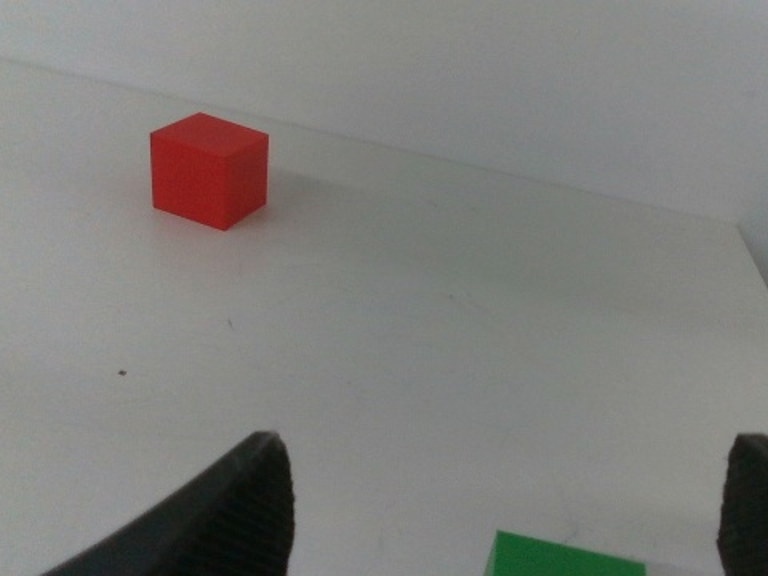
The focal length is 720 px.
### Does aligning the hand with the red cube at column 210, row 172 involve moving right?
No

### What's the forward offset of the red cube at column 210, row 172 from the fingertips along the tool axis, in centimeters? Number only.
33.6

